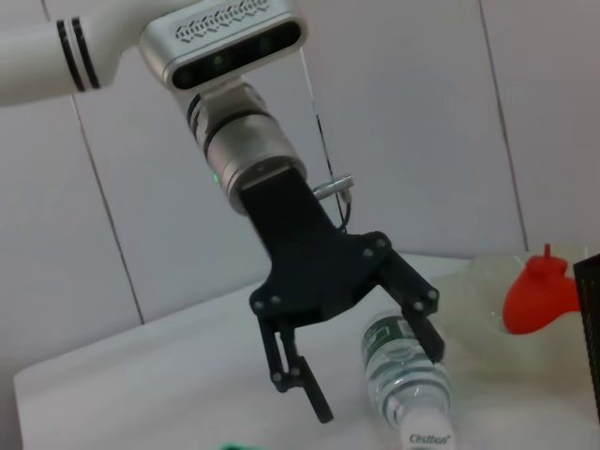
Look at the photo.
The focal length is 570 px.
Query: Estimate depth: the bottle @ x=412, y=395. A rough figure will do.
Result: 38 cm.
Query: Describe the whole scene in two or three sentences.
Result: A pale robot arm with a camera module and a black two-fingered gripper reaches down over a white surface. A clear bottle lies beneath the gripper, and a red object sits with a translucent container on the right. Behind them is a light grey wall with dark seams between its panels.
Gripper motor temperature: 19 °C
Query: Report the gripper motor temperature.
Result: 19 °C
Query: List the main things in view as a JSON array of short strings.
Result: ["robot arm", "camera module", "black gripper", "clear plastic bottle", "red object", "translucent container", "white table", "panelled wall"]
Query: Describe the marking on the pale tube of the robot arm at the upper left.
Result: Two dark parallel bands
